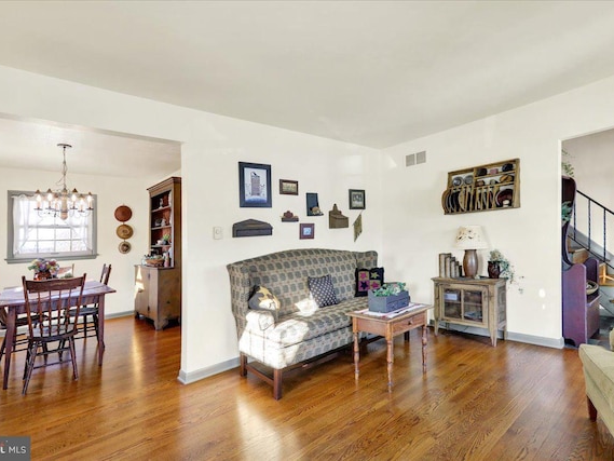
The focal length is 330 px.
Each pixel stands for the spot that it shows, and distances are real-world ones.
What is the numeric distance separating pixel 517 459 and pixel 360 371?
142cm

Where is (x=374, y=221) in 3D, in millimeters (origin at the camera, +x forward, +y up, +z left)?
(5004, 129, -1020)

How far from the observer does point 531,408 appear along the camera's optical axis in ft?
7.81

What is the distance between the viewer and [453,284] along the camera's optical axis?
3.97 m

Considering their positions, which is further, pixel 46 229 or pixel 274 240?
pixel 46 229

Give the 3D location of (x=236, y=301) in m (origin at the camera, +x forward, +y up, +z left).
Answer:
(3.17, -0.69, 0.68)

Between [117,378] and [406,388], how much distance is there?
8.66ft

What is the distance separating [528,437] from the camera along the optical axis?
2059mm

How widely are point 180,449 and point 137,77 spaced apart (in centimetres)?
267

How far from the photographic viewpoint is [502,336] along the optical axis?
3.89m

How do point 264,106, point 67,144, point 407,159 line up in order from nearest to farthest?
point 264,106, point 67,144, point 407,159

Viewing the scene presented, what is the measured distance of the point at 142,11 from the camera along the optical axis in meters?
1.88

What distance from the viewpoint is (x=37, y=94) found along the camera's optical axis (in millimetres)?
2470

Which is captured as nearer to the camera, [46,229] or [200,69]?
[200,69]

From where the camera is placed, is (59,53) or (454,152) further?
(454,152)

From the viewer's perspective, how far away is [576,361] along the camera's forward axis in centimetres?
317

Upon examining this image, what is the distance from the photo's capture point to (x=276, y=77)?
273 cm

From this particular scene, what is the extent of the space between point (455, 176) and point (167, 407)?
401 centimetres

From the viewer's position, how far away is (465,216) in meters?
4.22

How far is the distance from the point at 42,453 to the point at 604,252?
21.8 feet

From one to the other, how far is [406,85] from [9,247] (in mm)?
5936

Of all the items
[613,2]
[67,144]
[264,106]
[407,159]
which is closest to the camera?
[613,2]

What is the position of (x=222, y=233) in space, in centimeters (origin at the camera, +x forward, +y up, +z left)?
(334, -3, 86)
